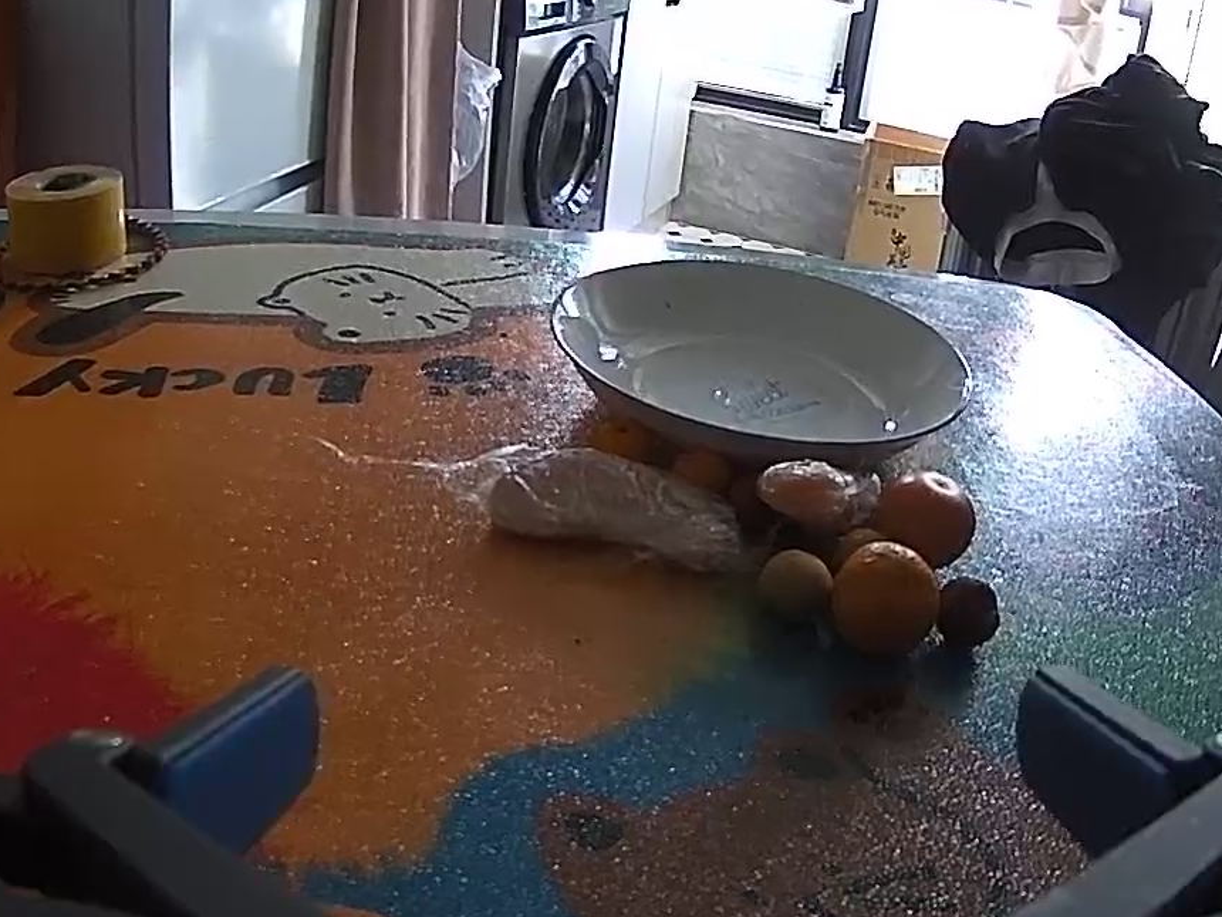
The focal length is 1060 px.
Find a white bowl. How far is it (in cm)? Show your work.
Pixel: (760, 364)
Edge pixels: (553, 317), (962, 407)
Span in the image = √((962 - 553)² + (407 - 317)²) = 419 px
Physical span ≈ 19.9 cm
Distance = focal length × physical span / span in the image = 1060 × 19.9 / 419 = 50.3 cm
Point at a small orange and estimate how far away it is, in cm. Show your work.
Pixel: (887, 594)
Edge pixels: (875, 655), (895, 543)
Span in the image = √((895 - 875)² + (655 - 543)²) = 114 px
Physical span ≈ 4.0 cm
Distance = focal length × physical span / span in the image = 1060 × 4.0 / 114 = 37.2 cm
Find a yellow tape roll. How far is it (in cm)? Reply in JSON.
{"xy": [66, 216], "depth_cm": 56.1}
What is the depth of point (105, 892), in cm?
7.3
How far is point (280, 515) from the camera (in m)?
0.394
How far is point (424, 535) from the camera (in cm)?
39.6
